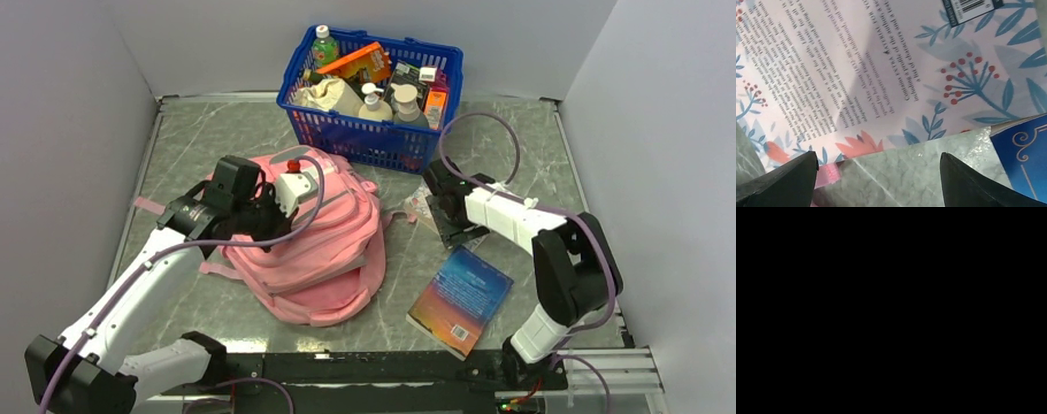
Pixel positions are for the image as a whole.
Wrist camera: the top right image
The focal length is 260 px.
Prompt: Robot, is the floral-covered book at x=870, y=67 under 0.88 inches from your finger tips? Reply YES or NO.
Response: NO

